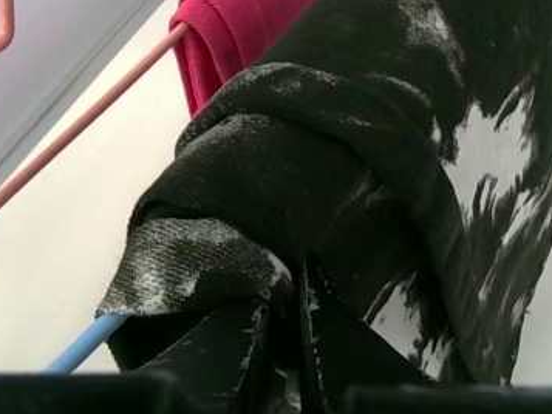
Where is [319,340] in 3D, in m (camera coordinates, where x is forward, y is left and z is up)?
(0.089, -0.006, -0.019)

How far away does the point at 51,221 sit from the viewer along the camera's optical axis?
1.862ft

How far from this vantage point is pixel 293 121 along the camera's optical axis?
129 millimetres

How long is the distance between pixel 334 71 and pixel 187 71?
0.516 feet

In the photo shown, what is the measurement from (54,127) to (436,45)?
1.863 ft

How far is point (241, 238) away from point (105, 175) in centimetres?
49.0

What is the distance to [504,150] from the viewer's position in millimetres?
175

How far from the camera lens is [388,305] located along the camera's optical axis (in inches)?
5.82

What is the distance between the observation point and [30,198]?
59.0cm

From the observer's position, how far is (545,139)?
0.652ft

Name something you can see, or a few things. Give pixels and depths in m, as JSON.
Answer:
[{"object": "black printed trousers", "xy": [470, 108], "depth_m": 0.155}]

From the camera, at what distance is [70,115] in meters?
0.639

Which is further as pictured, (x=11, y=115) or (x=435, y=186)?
(x=11, y=115)

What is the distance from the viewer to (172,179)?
122mm

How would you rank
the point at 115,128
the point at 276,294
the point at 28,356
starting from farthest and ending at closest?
the point at 115,128 → the point at 28,356 → the point at 276,294

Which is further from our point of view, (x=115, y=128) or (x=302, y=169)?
(x=115, y=128)

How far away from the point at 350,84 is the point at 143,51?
0.567 m

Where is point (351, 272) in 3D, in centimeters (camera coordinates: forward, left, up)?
(13.6, -1.7, -1.5)
